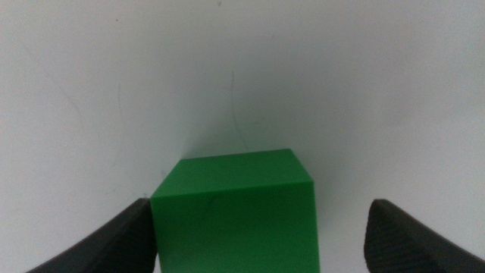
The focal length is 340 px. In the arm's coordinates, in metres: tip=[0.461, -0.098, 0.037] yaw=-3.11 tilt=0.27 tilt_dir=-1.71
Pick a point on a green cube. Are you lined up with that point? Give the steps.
Green cube: pixel (236, 210)
Going straight down, the gripper lands at: (258, 230)
Offset right in the image ≈ -0.008 m
Offset up in the image ≈ 0.012 m
Image right, in the arm's axes = (cos(yaw), sin(yaw)) = (cos(-3.11), sin(-3.11)) = (-1.000, -0.032)
Image up, in the arm's axes = (-sin(yaw), cos(yaw)) = (0.032, -1.000)
Move = offset right × image right + offset up × image up = -0.008 × (-1.000, -0.032) + 0.012 × (0.032, -1.000) = (0.008, -0.012) m
New position = tip + move = (0.461, -0.098) + (0.008, -0.012) = (0.469, -0.110) m
Distance to move = √(0.008² + (-0.012)²) = 0.014 m
Lined up (within 0.02 m)? 0.014 < 0.02, so yes
